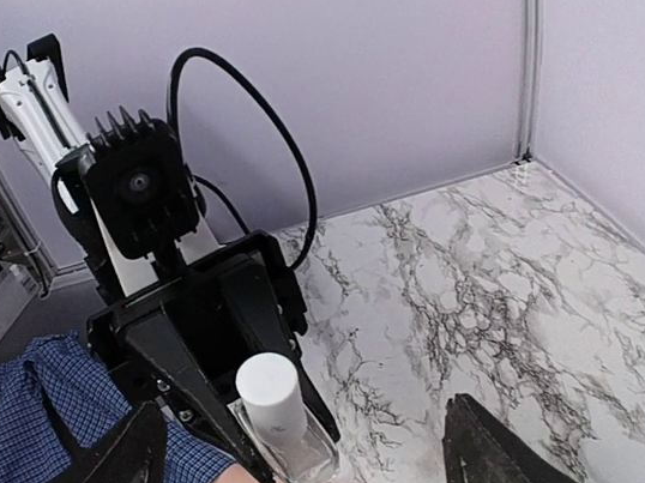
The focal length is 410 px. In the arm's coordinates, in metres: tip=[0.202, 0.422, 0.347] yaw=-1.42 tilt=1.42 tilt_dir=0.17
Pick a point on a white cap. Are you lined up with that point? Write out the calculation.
White cap: pixel (266, 379)
Going straight down, the gripper lands at: (318, 463)
Error right in the picture ≈ -0.008 m
Error up in the picture ≈ 0.008 m
Picture right, in the arm's axes = (cos(yaw), sin(yaw)) = (cos(-1.42), sin(-1.42)) = (0.150, -0.989)
Picture up, in the arm's axes = (-sin(yaw), cos(yaw)) = (0.989, 0.150)
Move = error right * picture right + error up * picture up = -0.008 * (0.150, -0.989) + 0.008 * (0.989, 0.150) = (0.007, 0.009) m
New position = tip + move = (0.202, 0.422) + (0.007, 0.009) = (0.209, 0.431) m
Distance to move = sqrt(0.007^2 + 0.009^2) = 0.011 m
Lined up (within 0.02 m)? 0.011 < 0.02, so yes
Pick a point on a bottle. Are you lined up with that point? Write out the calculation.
Bottle: pixel (288, 434)
Going straight down, the gripper lands at: (318, 463)
Error right in the picture ≈ -0.006 m
Error up in the picture ≈ 0.003 m
Picture right, in the arm's axes = (cos(yaw), sin(yaw)) = (cos(-1.42), sin(-1.42)) = (0.150, -0.989)
Picture up, in the arm's axes = (-sin(yaw), cos(yaw)) = (0.989, 0.150)
Move = error right * picture right + error up * picture up = -0.006 * (0.150, -0.989) + 0.003 * (0.989, 0.150) = (0.002, 0.006) m
New position = tip + move = (0.202, 0.422) + (0.002, 0.006) = (0.204, 0.428) m
Distance to move = sqrt(0.002^2 + 0.006^2) = 0.006 m
Lined up (within 0.02 m)? 0.006 < 0.02, so yes
